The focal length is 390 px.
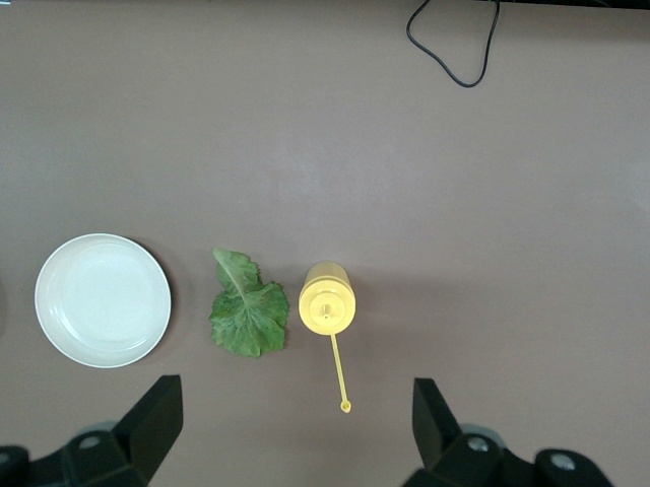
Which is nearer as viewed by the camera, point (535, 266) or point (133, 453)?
point (133, 453)

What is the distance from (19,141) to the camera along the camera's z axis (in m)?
0.57

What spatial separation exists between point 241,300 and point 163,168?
226mm

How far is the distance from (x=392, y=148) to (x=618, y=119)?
33.3cm

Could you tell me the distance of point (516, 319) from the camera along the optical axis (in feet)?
1.93

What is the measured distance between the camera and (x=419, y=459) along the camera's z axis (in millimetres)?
602

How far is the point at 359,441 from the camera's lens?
0.60 metres

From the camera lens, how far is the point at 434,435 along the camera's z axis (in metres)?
0.12

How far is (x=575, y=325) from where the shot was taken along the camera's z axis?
589mm

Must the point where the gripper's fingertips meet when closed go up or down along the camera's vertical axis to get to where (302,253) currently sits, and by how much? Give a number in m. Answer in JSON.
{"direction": "up", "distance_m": 0.048}

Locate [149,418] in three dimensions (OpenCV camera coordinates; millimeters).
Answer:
(-56, 54, 122)

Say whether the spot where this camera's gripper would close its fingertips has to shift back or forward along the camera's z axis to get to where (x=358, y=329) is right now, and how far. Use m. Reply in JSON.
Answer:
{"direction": "forward", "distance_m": 0.426}

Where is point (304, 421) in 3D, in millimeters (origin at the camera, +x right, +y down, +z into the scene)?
(-36, 270, 599)

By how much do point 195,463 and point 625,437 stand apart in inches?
26.11

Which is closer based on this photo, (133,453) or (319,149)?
(133,453)

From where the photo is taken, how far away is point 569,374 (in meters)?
0.59

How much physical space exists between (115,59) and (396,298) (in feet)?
1.78

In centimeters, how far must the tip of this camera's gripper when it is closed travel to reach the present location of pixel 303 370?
45.1

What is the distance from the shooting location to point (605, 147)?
1.878 feet

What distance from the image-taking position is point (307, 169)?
576 millimetres

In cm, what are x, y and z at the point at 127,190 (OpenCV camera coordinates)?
(-29.7, -8.2, 57.9)

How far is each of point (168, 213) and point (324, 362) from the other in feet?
1.06

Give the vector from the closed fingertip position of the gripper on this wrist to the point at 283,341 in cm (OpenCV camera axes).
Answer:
(-5.4, 8.2, 41.6)

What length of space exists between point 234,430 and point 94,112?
1.711ft
